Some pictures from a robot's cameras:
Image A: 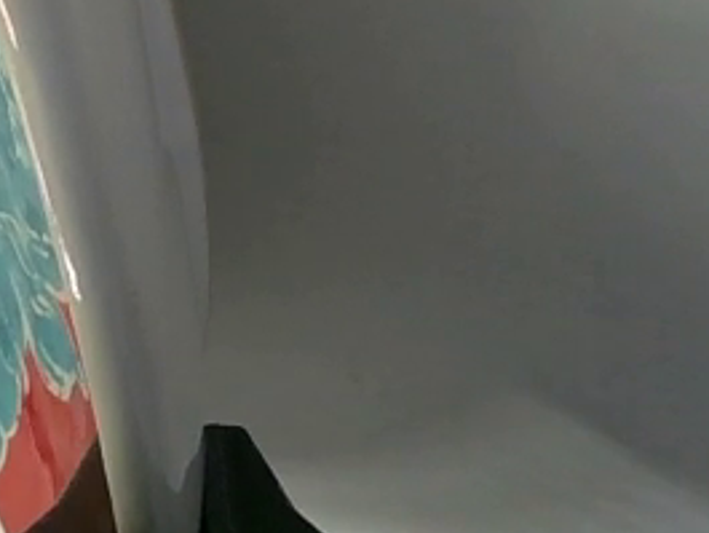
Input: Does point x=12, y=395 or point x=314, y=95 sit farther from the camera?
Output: Point x=12, y=395, by depth.
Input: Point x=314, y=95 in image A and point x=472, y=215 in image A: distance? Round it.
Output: Close to 3 centimetres.
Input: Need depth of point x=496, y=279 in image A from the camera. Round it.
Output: Roughly 15 centimetres.
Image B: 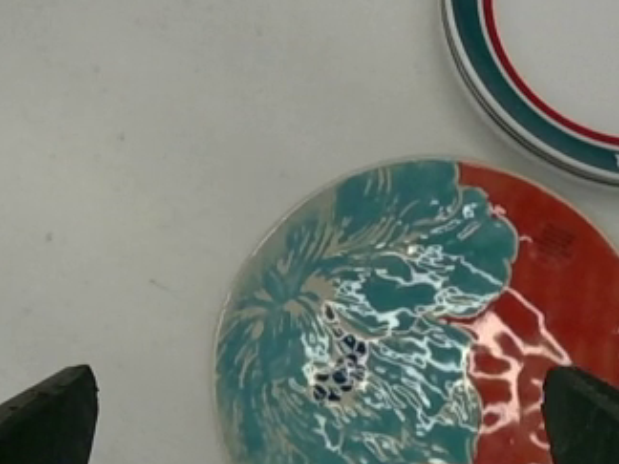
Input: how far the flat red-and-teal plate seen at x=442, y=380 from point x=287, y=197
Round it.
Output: Approximately 12 centimetres.
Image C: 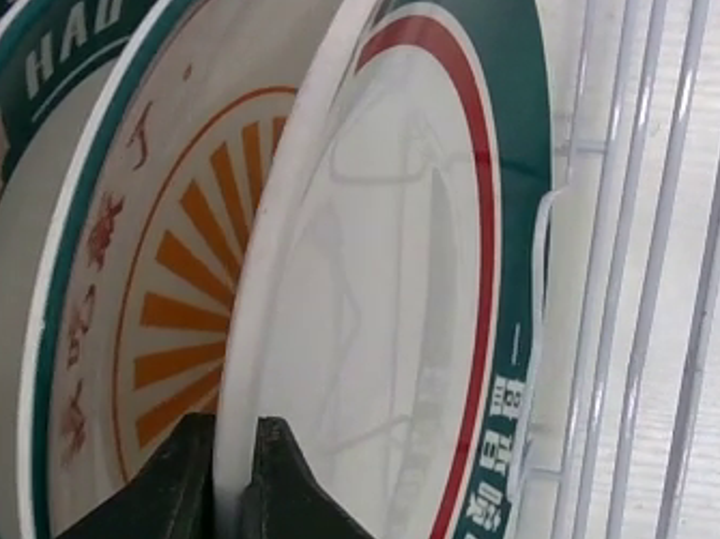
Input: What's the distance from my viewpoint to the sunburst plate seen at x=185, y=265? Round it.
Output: The sunburst plate seen at x=185, y=265 sits about 18 centimetres away.
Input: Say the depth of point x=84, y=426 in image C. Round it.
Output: It's about 15 centimetres away.
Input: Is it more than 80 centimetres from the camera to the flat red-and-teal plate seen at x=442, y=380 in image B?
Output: nope
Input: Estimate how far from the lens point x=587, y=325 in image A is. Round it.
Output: The depth is 15 centimetres.
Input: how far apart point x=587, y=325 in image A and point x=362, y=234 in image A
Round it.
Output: About 4 centimetres apart.
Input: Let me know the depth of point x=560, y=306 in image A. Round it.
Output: Maybe 15 centimetres.
